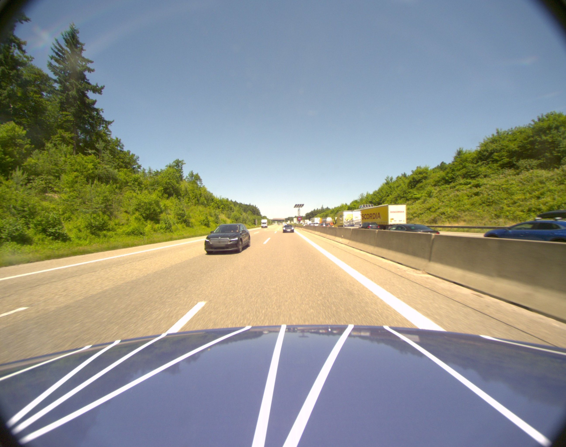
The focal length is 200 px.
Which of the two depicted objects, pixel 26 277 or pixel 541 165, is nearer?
pixel 26 277

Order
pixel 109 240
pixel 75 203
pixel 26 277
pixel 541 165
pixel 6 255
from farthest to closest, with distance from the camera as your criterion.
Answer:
pixel 541 165, pixel 75 203, pixel 109 240, pixel 6 255, pixel 26 277

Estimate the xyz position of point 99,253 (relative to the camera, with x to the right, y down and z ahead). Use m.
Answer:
(-12.06, 1.80, 13.01)

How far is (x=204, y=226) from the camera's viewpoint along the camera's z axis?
42.6m

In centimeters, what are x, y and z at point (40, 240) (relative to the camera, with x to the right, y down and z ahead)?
(-1631, 96, 1327)

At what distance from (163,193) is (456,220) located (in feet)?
180

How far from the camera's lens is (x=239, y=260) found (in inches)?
357

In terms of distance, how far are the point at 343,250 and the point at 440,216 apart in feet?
98.3

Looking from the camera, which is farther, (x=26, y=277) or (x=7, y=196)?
(x=7, y=196)

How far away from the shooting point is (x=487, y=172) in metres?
32.5

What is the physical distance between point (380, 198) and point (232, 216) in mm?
54942

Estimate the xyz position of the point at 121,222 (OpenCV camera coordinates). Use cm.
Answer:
(-1867, -32, 2278)

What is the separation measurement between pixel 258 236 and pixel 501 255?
23.1 meters

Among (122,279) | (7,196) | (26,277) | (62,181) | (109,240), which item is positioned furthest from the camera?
(62,181)

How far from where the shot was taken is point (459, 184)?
36.1 m

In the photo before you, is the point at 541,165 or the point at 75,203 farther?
the point at 541,165

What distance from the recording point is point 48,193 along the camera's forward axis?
19.7 meters

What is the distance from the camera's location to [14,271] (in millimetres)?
8219

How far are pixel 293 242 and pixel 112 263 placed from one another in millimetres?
11393

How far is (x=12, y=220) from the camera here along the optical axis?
1207 cm

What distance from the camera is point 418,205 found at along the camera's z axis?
41.9 metres

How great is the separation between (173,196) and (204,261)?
44905 mm

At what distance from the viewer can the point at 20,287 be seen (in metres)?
5.85
